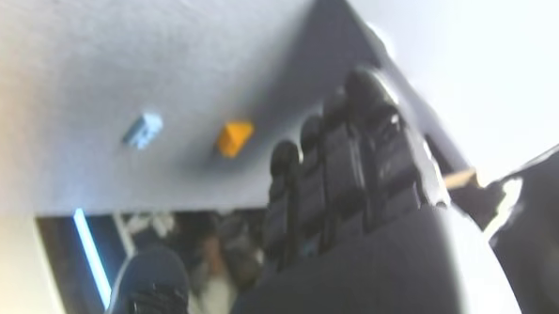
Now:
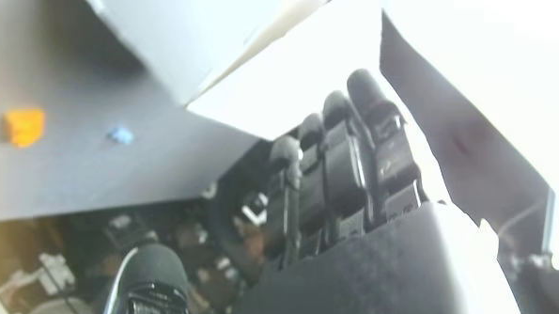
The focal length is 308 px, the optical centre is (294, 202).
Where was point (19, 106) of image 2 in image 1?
[237, 119]
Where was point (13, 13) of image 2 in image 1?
[274, 39]
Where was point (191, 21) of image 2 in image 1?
[505, 76]
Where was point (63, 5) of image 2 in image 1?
[313, 33]
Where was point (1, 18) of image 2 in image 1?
[264, 43]
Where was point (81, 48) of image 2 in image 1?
[305, 72]
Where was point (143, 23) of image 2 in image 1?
[441, 71]
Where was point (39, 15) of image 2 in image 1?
[291, 41]
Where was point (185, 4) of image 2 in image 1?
[501, 57]
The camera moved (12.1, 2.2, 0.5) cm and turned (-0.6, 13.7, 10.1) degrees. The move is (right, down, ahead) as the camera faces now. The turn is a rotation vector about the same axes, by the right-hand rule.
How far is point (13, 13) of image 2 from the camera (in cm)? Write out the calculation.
In image 1: (274, 39)
Lens distortion: too large to triangulate
Estimated depth ≈ 23.3 cm
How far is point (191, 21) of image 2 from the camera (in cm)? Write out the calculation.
In image 1: (505, 76)
Lens distortion: small
With the camera's turn undone = (505, 76) rotated by (0.6, -13.7, -10.1) degrees = (390, 61)
Shift in x = 390 - 191 = 199 px
Pixels from centre = 390 - 294 = 96 px
Depth = (focal length * move right - pixels from centre * move ahead) / shift = (308 * 12.1 - 96 * 0.5) / 199 = (3726.8 - 48) / 199 = 3678.8 / 199 = 18.5 cm
